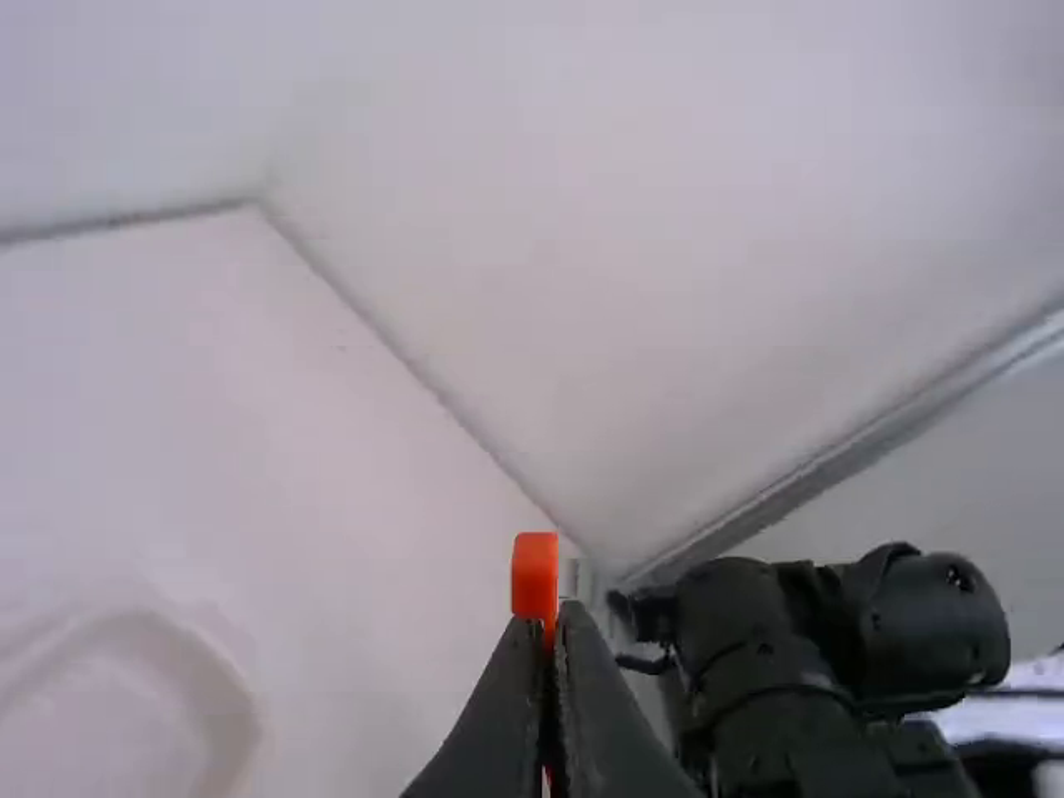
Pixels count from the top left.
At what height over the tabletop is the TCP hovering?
About 38 centimetres.
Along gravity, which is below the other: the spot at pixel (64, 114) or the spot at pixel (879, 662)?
The spot at pixel (64, 114).
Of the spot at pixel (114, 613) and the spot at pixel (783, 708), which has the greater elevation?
The spot at pixel (783, 708).
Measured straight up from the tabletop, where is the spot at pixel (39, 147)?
About 9 centimetres.
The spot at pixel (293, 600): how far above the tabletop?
About 0 centimetres.
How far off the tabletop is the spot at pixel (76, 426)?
About 0 centimetres.
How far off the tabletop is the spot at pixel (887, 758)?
About 38 centimetres.
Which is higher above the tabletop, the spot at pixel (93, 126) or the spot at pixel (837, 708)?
The spot at pixel (837, 708).
